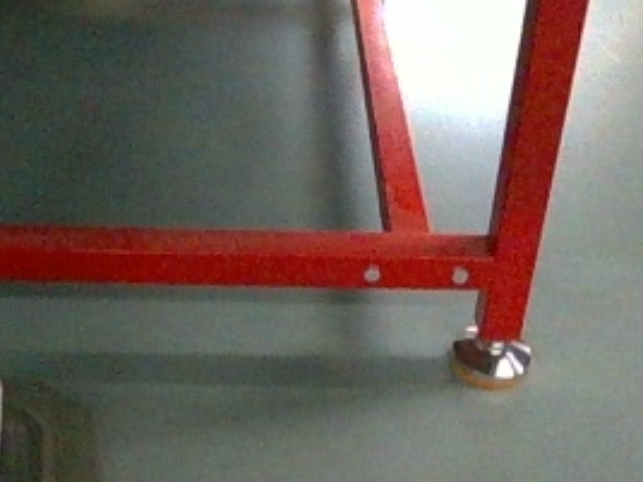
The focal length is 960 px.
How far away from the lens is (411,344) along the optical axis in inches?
39.90

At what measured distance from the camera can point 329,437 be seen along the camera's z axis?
0.902 metres

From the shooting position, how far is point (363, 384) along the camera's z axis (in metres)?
0.962

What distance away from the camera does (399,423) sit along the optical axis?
92.0 centimetres

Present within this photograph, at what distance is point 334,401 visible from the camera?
0.942m

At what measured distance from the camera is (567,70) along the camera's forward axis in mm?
791
